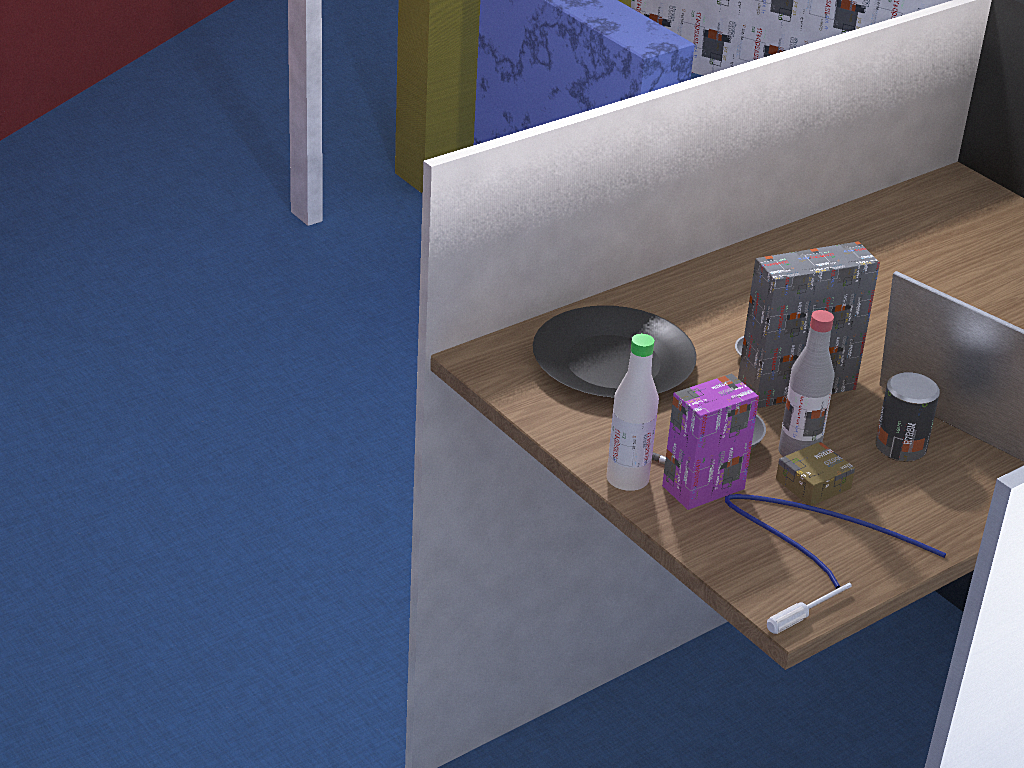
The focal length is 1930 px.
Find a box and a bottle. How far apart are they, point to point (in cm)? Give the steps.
Box: pixel (709, 441), depth ≈ 258.5 cm
Bottle: pixel (809, 389), depth ≈ 266.7 cm
Gap across the image ≈ 16.2 cm
Depth gap = 266.7 − 258.5 = 8.2 cm
Distance = √(gap across the image² + depth gap²) = √(16.2² + 8.2²) = 18.2 cm
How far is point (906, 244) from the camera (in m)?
3.260
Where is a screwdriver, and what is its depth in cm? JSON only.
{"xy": [798, 612], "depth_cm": 245.0}
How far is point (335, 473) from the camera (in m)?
4.147
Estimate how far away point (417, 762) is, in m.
3.418
